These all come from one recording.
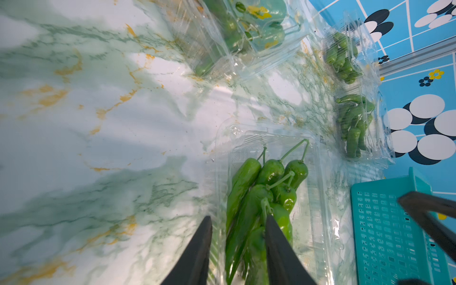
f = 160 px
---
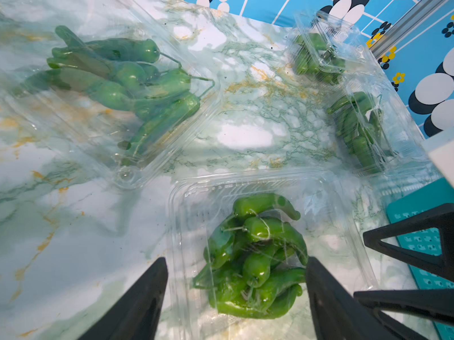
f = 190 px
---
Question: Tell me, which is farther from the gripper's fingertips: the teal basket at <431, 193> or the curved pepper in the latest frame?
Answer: teal basket

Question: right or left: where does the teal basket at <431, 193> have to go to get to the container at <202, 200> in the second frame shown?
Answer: left

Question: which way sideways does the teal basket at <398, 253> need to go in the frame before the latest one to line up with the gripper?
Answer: left

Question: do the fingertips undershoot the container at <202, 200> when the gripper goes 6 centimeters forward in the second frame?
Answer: Yes

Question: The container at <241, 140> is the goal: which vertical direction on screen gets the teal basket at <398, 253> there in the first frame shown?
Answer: up

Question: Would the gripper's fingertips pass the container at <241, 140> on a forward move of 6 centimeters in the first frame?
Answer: No

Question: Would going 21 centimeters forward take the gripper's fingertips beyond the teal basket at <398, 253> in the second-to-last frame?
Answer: Yes

